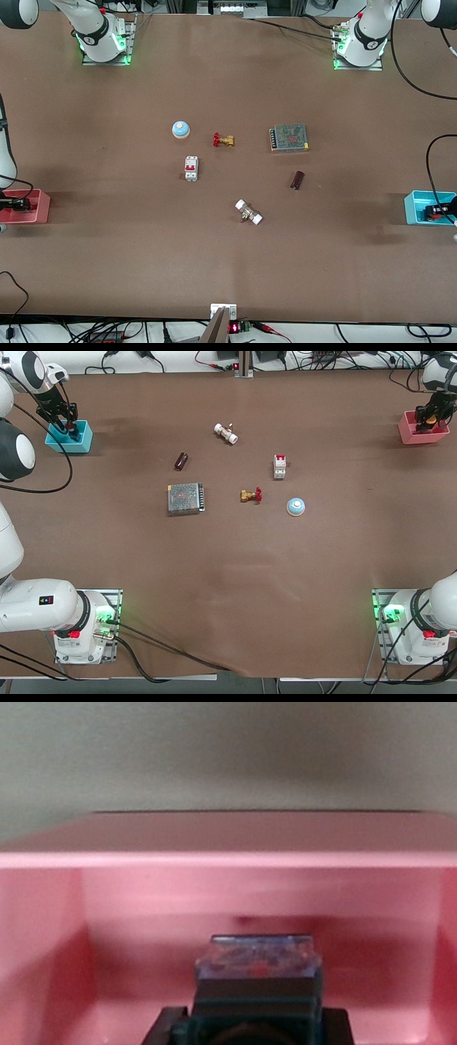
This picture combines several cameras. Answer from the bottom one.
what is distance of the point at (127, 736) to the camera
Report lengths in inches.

7.2in or so.

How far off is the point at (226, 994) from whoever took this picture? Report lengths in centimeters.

About 13.9cm.

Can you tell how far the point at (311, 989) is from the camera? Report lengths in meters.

0.142m or so.

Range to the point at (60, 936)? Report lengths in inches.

About 7.2in from the camera.

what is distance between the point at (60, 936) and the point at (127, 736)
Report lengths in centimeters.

Looks like 6.9cm.

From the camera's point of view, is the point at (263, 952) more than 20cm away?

No

